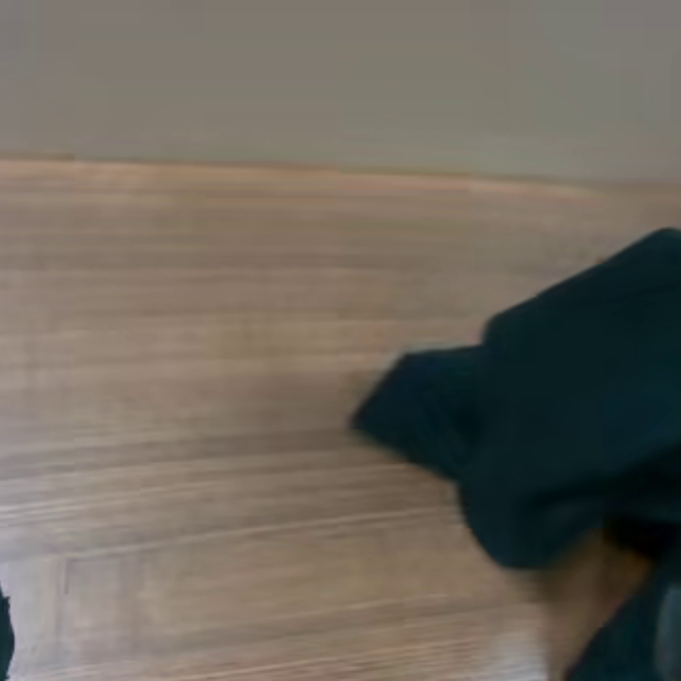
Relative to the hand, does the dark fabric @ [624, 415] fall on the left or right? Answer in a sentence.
To bring the tool in line with the dark fabric @ [624, 415], nudge it right.
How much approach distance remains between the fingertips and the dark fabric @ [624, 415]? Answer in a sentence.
Only counting the approach direction, the dark fabric @ [624, 415] is forward of the fingertip plane by 6.9 inches.
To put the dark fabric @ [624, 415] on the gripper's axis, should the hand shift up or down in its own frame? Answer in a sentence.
In gripper coordinates, pointing straight at the dark fabric @ [624, 415] requires the gripper to move down.
